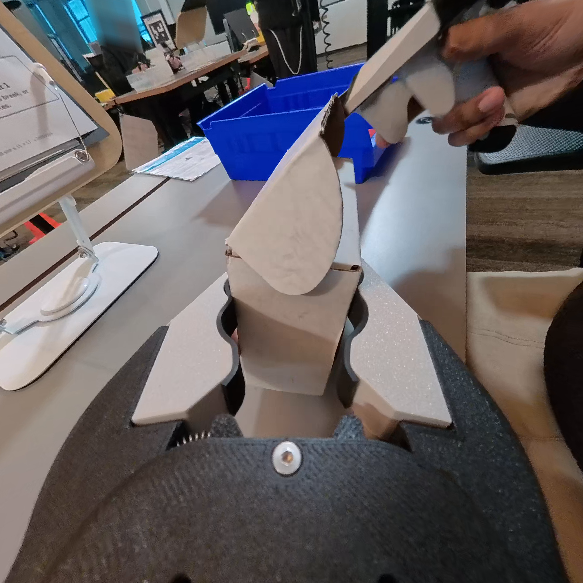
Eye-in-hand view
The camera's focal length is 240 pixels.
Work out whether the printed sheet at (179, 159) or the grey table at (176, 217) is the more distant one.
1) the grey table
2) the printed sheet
2)
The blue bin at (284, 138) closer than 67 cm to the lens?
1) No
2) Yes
2)
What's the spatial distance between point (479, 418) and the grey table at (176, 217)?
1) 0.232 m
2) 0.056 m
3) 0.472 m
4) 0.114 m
3)
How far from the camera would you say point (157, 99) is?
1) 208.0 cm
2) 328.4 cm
1)
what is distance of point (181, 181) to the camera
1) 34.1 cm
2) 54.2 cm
2)
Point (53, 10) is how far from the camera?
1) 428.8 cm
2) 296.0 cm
1)
